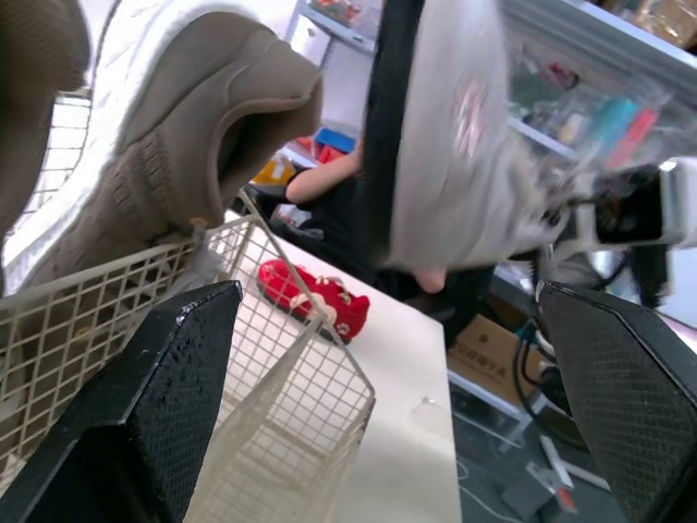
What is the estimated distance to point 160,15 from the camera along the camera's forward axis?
0.199 meters

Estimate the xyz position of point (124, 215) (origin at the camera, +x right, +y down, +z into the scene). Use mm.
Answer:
(-101, -21, 191)

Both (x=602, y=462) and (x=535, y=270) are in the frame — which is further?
(x=535, y=270)

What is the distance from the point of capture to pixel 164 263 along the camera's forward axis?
0.201 meters

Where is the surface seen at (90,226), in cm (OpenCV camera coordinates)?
(-11.8, -1.7, 19.4)

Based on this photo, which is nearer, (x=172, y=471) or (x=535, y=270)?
(x=172, y=471)

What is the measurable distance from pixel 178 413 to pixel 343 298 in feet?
1.663

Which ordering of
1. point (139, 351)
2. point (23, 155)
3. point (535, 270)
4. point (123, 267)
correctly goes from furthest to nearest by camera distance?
1. point (535, 270)
2. point (123, 267)
3. point (23, 155)
4. point (139, 351)

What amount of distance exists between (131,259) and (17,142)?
0.078 meters

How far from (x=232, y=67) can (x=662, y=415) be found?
0.637 ft

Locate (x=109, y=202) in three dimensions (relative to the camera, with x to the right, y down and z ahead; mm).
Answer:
(-107, -27, 190)

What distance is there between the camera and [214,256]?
0.216m

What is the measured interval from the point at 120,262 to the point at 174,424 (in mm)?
127

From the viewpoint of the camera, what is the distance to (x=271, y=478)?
1.144 ft

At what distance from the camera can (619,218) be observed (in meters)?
0.228

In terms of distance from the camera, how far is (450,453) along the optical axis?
484 millimetres

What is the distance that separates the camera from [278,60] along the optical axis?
0.197 m

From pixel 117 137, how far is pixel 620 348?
206 millimetres

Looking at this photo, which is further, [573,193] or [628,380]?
[573,193]

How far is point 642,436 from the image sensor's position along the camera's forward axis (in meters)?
0.066

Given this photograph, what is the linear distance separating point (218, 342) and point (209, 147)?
12.3 cm

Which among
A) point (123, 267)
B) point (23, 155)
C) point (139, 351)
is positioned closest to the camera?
point (139, 351)

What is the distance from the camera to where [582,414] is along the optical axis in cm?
8.3
